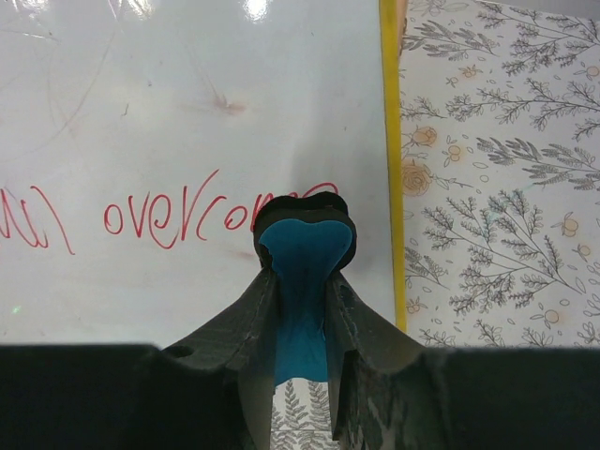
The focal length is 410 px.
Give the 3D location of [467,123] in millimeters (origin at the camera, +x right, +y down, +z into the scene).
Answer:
(135, -82, 326)

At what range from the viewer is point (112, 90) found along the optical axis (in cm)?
17.0

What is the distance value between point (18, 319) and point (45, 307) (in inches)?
0.86

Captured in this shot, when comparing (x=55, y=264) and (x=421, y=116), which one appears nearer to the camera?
(x=55, y=264)

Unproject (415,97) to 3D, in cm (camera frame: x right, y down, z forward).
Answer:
(9.7, -10.7, 33.9)

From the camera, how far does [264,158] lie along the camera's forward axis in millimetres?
187

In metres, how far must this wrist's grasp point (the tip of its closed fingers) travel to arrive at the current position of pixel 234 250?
0.073

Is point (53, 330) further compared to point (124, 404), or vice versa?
point (53, 330)

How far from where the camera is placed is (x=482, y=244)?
0.300 metres

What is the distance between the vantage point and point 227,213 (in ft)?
0.665

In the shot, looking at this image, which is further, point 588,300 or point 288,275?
point 588,300

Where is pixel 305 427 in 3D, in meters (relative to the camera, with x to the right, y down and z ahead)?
(0.004, 0.143, 0.283)

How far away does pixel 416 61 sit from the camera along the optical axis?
34.8 centimetres

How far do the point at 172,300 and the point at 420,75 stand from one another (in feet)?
0.878

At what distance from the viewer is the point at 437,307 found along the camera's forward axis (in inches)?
11.51

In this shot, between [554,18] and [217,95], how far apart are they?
1.066ft

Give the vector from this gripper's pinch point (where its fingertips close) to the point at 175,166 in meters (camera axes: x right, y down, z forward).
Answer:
(-0.058, -0.046, 0.041)

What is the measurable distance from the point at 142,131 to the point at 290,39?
0.251 feet

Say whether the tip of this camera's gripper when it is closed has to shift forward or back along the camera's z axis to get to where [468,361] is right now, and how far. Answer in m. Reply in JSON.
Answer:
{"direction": "back", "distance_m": 0.117}

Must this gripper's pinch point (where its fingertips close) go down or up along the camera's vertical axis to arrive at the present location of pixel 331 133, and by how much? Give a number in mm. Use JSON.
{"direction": "up", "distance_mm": 59}

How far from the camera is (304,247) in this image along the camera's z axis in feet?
0.434

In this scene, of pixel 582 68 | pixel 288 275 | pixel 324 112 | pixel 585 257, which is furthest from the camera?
pixel 582 68

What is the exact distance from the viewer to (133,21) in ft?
0.509

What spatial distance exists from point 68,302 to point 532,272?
313mm

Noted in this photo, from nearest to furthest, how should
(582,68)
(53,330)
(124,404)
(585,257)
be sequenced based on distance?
(124,404) → (53,330) → (585,257) → (582,68)

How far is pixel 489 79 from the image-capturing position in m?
0.334

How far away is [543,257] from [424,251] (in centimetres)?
8.4
